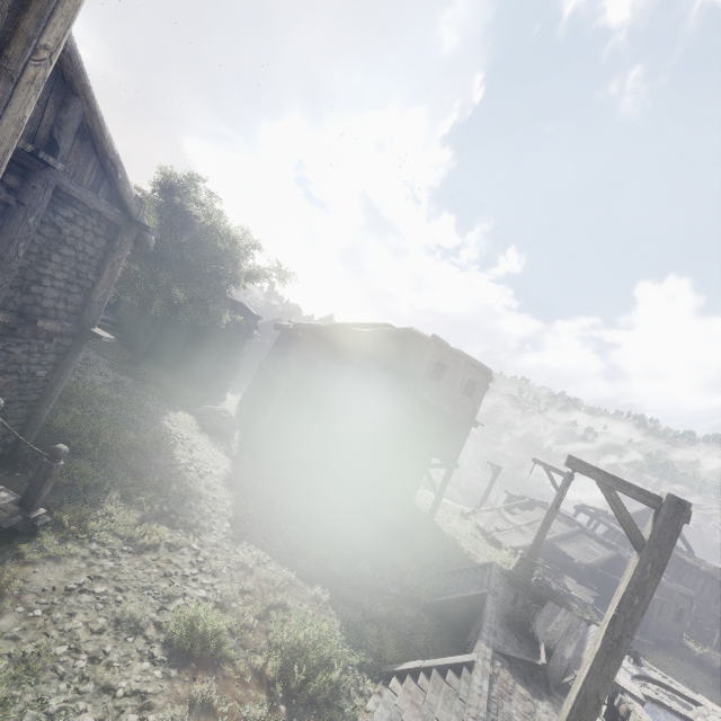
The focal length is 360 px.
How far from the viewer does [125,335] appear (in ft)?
85.1

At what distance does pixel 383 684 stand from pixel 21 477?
963 cm

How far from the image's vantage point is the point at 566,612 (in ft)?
35.3

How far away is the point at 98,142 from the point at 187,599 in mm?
9530

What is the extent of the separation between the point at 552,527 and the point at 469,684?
22240 millimetres

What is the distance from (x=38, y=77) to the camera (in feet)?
13.1

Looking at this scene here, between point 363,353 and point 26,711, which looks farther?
point 363,353

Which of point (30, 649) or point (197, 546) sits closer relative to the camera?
point (30, 649)

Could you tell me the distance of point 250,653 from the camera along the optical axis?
7.11 metres

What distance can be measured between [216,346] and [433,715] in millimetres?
23798

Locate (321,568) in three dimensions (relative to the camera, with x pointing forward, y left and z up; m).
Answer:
(11.31, 1.22, -6.52)

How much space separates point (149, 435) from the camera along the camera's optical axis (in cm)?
1216

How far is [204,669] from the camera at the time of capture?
6348 mm

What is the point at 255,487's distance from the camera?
14375mm

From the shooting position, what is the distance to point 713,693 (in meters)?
18.0

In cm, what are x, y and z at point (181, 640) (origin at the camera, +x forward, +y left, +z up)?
(657, 325, -510)

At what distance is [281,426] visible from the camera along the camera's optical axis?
75.6ft

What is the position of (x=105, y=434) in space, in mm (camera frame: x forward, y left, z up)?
(10758, 7615, -2202)

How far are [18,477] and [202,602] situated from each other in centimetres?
532

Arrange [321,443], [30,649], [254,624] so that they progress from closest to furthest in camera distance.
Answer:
[30,649] < [254,624] < [321,443]

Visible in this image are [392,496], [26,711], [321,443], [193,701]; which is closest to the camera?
[26,711]

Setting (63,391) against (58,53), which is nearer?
(58,53)

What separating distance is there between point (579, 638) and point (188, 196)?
23410 mm
